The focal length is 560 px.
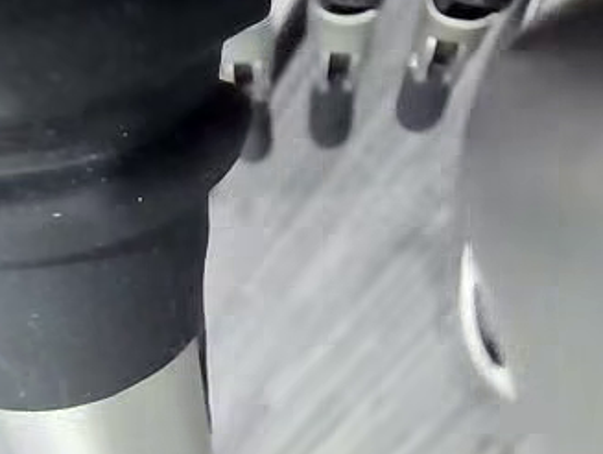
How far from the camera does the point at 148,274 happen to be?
6.3 centimetres

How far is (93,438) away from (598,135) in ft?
0.34

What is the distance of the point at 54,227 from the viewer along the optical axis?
0.174 ft

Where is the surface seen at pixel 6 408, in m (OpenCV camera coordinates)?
(-0.040, 0.025, 0.076)

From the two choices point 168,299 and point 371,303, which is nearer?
point 168,299

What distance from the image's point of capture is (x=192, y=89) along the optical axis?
0.198ft

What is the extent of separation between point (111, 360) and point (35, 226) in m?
0.03

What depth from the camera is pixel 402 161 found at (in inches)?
21.87

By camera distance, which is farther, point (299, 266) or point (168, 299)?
point (299, 266)

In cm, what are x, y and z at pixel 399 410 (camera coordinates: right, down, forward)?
(10.3, 19.2, 58.1)

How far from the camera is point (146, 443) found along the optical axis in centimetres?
8.1

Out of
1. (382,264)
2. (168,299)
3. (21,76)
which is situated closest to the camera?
(21,76)

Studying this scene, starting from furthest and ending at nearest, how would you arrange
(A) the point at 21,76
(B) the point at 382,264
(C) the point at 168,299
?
1. (B) the point at 382,264
2. (C) the point at 168,299
3. (A) the point at 21,76

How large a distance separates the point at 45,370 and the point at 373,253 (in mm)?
522

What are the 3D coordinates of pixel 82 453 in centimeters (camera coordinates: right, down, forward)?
(-3.1, 3.2, 7.9)

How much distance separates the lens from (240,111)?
2.80 inches

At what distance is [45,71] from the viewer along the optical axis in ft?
0.15

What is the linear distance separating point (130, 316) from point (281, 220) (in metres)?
0.56

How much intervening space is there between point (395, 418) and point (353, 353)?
3.10 inches

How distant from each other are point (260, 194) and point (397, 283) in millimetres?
187

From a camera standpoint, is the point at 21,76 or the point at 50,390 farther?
the point at 50,390

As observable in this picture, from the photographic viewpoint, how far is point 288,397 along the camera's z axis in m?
0.65

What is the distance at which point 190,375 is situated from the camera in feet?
0.28
